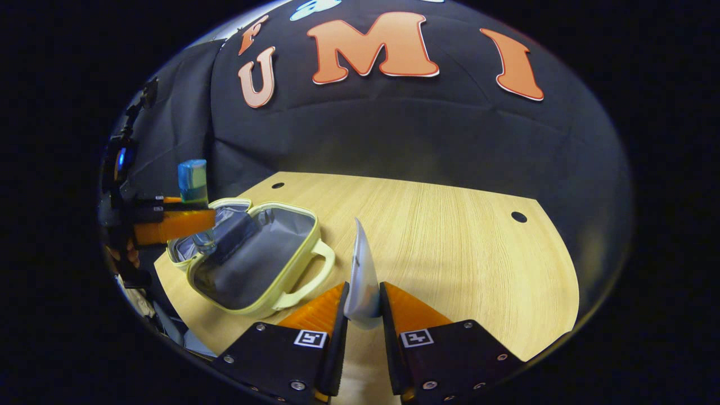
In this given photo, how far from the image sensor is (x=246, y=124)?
0.588 m

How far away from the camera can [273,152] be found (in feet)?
2.188

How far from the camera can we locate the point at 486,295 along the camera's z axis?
226 millimetres

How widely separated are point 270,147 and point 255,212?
42.0 centimetres

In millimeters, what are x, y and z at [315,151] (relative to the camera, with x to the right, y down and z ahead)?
(-170, -228, 606)

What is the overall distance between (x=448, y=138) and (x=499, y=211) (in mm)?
275

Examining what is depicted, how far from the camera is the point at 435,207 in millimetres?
457

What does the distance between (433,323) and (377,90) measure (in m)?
0.524

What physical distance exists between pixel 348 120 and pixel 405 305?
0.534m

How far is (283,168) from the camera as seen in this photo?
72.2 centimetres

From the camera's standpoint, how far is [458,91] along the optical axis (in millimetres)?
308

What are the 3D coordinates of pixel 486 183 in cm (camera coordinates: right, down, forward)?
(39.1, -8.5, 47.0)

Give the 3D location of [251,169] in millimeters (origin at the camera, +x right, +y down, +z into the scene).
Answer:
(-549, -215, 751)

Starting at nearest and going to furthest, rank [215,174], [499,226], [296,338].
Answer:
[296,338], [499,226], [215,174]

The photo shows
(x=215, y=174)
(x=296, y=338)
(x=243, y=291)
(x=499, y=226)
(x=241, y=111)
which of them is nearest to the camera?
(x=296, y=338)

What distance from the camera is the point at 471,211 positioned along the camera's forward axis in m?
0.426

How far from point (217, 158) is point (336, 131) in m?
0.714

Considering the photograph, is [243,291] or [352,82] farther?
[352,82]

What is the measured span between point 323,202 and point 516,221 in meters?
0.567

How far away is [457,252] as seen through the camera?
323 millimetres

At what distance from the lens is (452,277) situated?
27.7cm

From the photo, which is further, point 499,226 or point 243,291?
point 499,226
